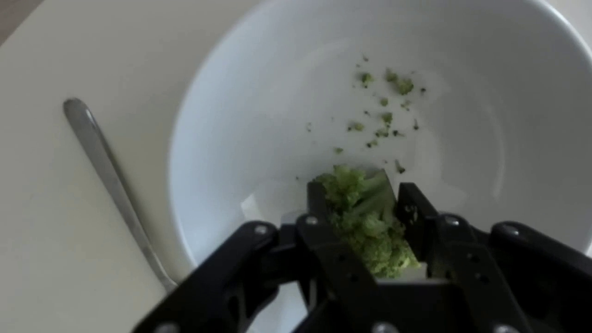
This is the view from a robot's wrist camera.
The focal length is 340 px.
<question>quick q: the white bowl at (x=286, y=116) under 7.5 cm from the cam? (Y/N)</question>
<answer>N</answer>
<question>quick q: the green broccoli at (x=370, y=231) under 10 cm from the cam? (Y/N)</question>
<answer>N</answer>
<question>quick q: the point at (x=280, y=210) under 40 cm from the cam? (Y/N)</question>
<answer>Y</answer>
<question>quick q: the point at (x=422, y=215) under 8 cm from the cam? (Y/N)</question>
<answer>N</answer>
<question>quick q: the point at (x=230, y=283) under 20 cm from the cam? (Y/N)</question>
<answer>Y</answer>
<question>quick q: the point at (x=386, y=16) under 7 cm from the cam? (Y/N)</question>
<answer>N</answer>
